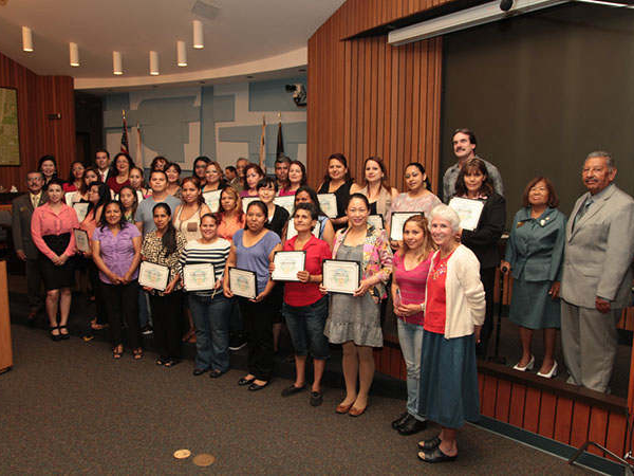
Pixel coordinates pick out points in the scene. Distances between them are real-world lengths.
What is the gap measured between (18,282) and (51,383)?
3201mm

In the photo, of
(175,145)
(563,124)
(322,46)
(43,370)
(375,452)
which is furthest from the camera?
(175,145)

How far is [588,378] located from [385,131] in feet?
12.4

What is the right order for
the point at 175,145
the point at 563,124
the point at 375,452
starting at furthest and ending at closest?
the point at 175,145 → the point at 563,124 → the point at 375,452

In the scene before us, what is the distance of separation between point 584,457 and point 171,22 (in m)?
6.94

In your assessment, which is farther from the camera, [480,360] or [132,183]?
[132,183]

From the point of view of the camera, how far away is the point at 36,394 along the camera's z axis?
347cm

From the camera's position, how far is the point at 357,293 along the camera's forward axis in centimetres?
295

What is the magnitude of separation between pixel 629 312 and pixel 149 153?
31.5ft

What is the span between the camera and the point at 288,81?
28.9 ft

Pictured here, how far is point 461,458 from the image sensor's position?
274 cm

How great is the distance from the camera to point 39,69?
948 centimetres

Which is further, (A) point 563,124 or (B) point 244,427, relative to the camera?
(A) point 563,124

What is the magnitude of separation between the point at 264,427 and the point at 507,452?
148cm

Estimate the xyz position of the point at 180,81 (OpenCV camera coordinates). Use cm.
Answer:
(-274, -311, 939)

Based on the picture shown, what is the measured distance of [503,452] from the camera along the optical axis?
2.82m

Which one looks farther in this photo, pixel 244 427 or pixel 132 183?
pixel 132 183

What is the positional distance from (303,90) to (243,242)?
5380mm

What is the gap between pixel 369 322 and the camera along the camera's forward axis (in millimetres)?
3052

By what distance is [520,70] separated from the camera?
491cm

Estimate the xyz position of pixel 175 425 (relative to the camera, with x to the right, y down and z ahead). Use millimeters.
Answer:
(-912, 1211, 3036)

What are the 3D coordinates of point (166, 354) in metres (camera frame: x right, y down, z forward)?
(-1.30, 1.01, 4.06)

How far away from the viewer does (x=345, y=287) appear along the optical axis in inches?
117
